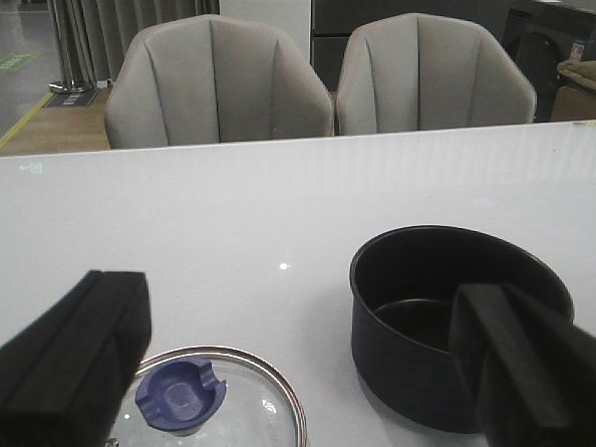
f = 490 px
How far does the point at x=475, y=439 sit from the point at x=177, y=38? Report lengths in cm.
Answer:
around 95.9 cm
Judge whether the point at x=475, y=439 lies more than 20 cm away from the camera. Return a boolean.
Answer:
true
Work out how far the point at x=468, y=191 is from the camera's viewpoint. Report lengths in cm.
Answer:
around 72.9 cm
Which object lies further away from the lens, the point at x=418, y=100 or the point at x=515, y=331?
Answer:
the point at x=418, y=100
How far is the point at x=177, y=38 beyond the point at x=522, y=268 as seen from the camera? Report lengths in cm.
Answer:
around 61.6 cm
